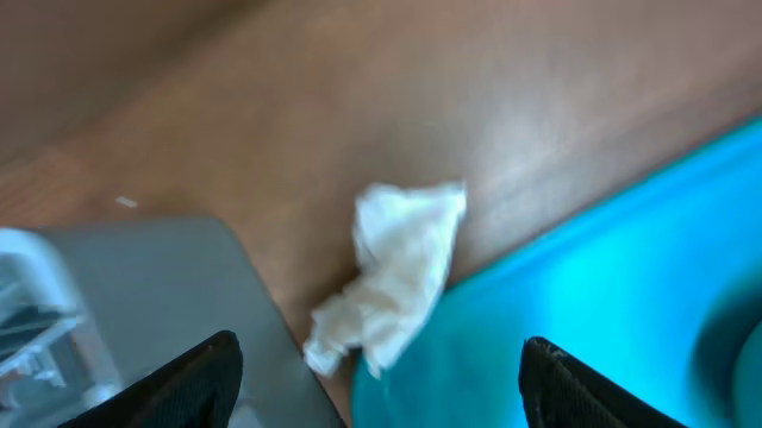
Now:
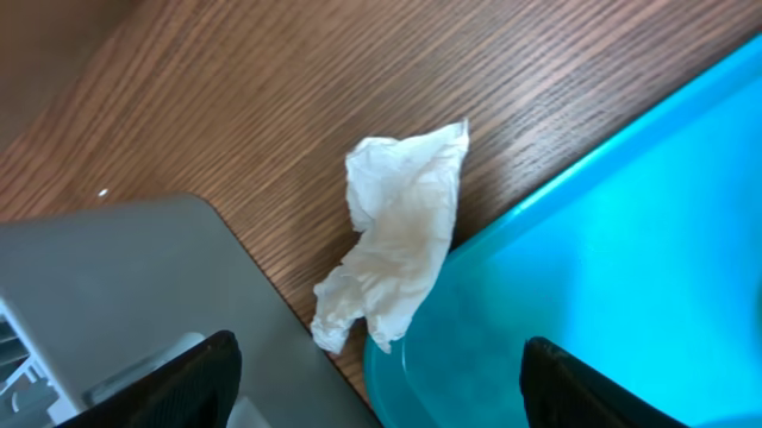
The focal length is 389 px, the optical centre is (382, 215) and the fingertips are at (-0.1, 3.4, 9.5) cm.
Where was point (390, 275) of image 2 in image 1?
[388, 310]
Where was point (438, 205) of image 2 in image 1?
[435, 255]
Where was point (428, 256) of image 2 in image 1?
[422, 297]
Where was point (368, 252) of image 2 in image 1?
[370, 288]
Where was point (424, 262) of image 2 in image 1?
[419, 302]
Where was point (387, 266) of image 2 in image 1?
[385, 302]
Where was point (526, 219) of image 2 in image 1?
[506, 275]
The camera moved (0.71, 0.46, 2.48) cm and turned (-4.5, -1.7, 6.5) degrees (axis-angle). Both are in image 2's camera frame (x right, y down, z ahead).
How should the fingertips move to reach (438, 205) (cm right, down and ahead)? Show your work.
In image 1: (435, 255)
Lens distortion: small, but the parallax is too slight for a reliable depth
Estimated depth ~ 16.5 cm
Right of the camera = (x - centre x) * depth / focal length = (438 - 382) * 16.5 / 389 = 2.4 cm
Down from the camera = (y - centre y) * depth / focal length = (205 - 215) * 16.5 / 389 = -0.4 cm
Offset = (right, down, depth) - fingertips = (2.4, -0.4, 16.5) - (-0.1, 3.4, 9.5) = (2.5, -3.8, 7.0) cm
If I closed now, would that point be between the fingertips? no
